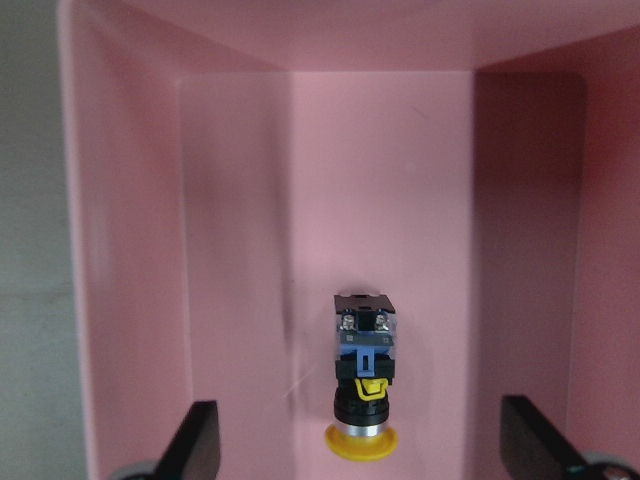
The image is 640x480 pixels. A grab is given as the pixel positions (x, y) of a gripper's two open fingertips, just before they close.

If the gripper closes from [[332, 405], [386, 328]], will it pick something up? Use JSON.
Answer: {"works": false, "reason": "too_narrow"}

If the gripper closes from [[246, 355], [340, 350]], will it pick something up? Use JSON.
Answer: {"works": false, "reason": "finger_hits_object"}

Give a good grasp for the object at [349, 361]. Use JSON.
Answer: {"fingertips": [[312, 366], [405, 366]]}

